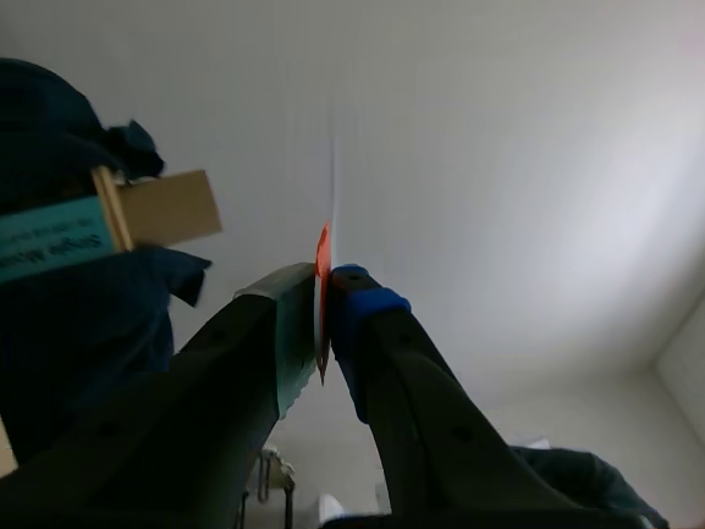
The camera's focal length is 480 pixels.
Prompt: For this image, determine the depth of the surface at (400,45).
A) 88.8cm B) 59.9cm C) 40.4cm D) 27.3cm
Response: A

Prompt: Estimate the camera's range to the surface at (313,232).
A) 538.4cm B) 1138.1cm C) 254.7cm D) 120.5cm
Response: D

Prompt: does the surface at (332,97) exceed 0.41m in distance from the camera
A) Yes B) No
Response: A

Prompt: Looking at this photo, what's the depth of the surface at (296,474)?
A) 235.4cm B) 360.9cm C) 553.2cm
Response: A

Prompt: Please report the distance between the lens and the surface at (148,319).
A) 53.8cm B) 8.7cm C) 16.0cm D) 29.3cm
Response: A

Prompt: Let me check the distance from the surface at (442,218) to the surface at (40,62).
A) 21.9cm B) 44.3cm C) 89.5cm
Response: C

